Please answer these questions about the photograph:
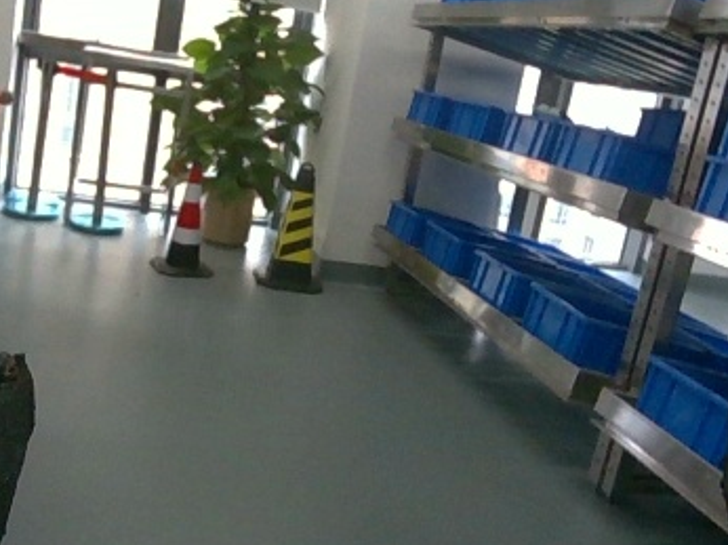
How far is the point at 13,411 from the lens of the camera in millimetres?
92

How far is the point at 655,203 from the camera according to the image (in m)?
2.378

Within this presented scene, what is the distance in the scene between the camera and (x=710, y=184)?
2.261 meters

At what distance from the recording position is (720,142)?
242.9 cm
